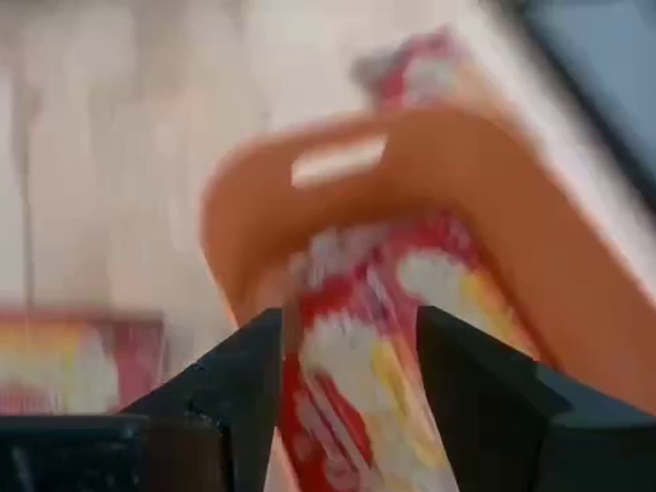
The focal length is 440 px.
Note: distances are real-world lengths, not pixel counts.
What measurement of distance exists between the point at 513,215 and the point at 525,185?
0.021 metres

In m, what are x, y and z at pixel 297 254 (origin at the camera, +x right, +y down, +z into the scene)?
(-0.021, 0.006, 0.297)

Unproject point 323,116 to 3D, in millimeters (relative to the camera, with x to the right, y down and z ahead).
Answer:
(-5, -111, 384)

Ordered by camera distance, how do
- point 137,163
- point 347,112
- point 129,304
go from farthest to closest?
point 347,112 > point 137,163 > point 129,304

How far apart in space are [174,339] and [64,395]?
6.6cm

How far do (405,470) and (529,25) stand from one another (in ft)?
1.517

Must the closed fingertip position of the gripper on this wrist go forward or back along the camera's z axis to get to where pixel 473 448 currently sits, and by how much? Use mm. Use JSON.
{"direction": "back", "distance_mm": 31}

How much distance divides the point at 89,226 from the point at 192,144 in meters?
0.100

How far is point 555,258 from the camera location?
9.69 inches

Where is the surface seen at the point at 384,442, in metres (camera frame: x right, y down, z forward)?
(0.027, 0.094, 0.213)

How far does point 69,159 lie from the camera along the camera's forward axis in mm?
323

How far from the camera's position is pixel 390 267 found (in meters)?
0.258

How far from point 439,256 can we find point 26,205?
282mm

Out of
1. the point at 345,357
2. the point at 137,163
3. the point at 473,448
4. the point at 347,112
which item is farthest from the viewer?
the point at 347,112

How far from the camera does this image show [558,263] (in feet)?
0.804

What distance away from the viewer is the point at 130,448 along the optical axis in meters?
0.035

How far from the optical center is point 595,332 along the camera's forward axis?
235 mm

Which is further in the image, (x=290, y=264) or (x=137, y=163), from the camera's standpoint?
(x=137, y=163)

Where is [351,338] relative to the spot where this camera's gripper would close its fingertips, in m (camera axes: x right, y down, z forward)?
(0.007, 0.029, 0.121)

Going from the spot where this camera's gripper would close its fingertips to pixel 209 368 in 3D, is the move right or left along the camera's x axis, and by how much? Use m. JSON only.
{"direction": "left", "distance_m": 0.024}

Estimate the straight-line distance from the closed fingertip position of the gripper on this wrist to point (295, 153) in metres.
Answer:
0.137

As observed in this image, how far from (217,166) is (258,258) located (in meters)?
0.103

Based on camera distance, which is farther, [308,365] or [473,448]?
[308,365]

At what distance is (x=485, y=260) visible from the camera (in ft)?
0.928

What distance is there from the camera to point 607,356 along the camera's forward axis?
23.2 centimetres

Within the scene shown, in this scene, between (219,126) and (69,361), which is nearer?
(69,361)

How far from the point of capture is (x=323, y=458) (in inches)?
8.94
